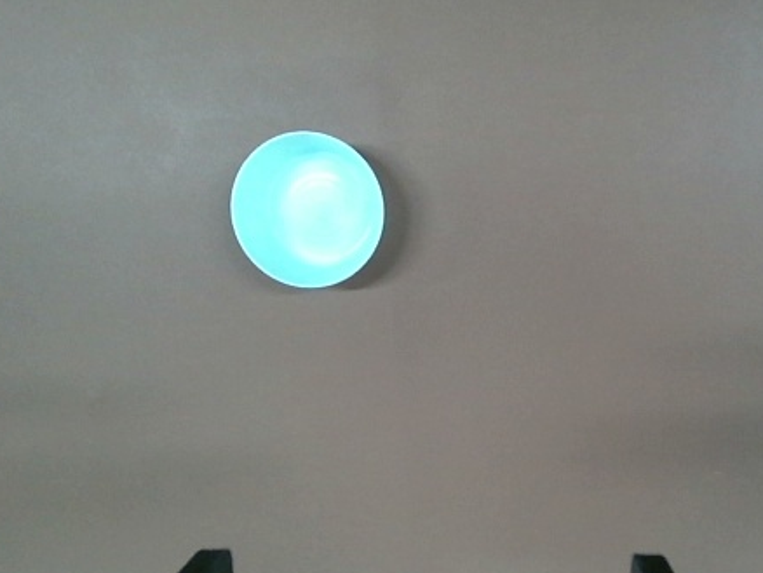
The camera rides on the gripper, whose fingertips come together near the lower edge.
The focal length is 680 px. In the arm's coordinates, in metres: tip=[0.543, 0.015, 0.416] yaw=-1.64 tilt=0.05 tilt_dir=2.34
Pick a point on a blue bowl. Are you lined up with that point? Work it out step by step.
Blue bowl: pixel (307, 194)
Spot straight below the gripper: (483, 317)
Error right in the image ≈ -0.143 m
Error up in the image ≈ 0.105 m
Image right, in the arm's axes = (cos(yaw), sin(yaw)) = (cos(-1.64), sin(-1.64)) = (-0.069, -0.998)
Image up, in the arm's axes = (-sin(yaw), cos(yaw)) = (0.998, -0.069)
Move = error right × image right + error up × image up = -0.143 × (-0.069, -0.998) + 0.105 × (0.998, -0.069) = (0.115, 0.135) m
New position = tip + move = (0.543, 0.015) + (0.115, 0.135) = (0.658, 0.150) m
Length of the move = √(0.115² + 0.135²) = 0.177 m
Lined up (within 0.02 m)? 0.177 ≥ 0.02, so no
